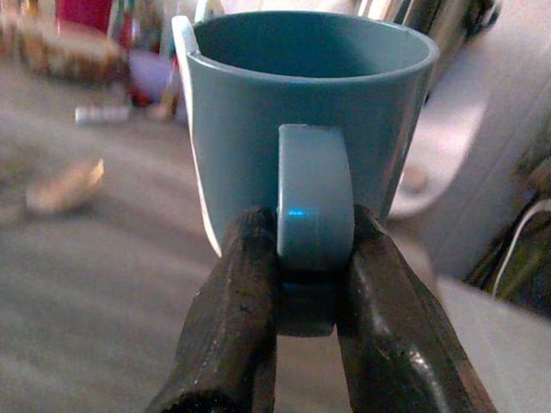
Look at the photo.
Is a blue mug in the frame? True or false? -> True
